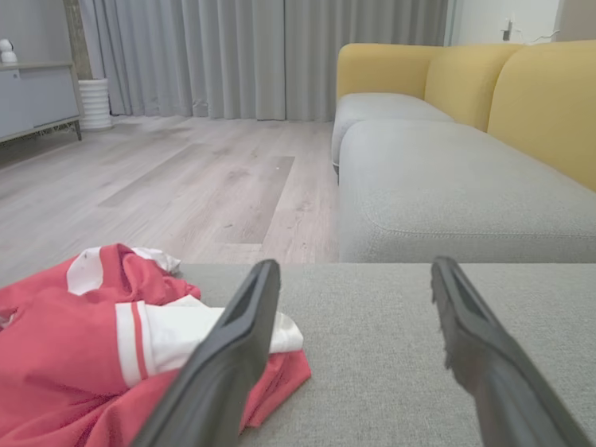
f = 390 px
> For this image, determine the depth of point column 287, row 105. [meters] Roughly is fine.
Around 3.76m.
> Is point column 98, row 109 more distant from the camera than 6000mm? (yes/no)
No.
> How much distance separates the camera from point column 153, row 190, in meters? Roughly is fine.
The camera is 1.89m from point column 153, row 190.
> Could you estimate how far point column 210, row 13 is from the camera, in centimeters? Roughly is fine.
Roughly 352cm.
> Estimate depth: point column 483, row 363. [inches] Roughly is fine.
About 3in from the camera.
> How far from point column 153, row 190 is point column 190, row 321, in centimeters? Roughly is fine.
About 175cm.
